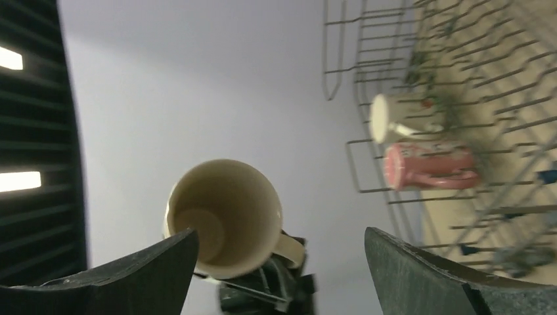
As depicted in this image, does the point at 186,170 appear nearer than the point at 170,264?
No

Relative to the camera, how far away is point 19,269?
229.6cm

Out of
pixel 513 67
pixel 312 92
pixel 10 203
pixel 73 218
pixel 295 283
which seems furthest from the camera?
pixel 73 218

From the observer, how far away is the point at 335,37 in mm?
727

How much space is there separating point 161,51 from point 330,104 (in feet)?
1.53

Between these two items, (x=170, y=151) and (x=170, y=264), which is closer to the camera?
(x=170, y=264)

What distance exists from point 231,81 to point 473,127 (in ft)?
1.81

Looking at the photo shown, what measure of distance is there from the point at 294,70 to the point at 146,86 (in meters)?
0.40

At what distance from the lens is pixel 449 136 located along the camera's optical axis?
0.50 metres

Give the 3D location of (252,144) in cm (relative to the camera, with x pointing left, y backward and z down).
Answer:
(8.2, -75.6, -4.4)

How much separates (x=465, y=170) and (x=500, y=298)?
474 mm

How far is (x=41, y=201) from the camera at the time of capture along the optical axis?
2.48 m

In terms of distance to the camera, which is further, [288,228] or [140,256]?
[288,228]

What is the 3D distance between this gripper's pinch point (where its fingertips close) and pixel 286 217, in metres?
0.63

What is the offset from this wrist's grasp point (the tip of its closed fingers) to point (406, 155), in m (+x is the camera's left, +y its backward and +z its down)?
(-0.209, -0.331, -0.045)

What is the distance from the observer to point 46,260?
2.56 m

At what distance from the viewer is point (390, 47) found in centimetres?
65.7

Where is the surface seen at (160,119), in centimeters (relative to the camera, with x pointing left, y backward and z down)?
(32.9, -76.1, -11.1)

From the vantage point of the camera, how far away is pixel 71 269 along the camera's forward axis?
9.331 feet

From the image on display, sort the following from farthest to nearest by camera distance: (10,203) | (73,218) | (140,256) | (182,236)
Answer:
(73,218), (10,203), (182,236), (140,256)

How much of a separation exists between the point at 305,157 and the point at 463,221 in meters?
0.38

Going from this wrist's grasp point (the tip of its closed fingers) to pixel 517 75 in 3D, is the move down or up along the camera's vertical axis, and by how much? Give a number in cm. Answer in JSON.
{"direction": "up", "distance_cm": 15.7}

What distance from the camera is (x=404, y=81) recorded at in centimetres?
68.9

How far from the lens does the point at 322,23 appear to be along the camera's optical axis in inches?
28.54

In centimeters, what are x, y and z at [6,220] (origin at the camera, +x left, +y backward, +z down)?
(214.3, -217.9, 46.1)

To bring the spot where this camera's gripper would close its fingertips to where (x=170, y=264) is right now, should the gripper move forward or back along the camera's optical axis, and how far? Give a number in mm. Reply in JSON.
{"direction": "back", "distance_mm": 40}

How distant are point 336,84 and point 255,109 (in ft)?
0.72
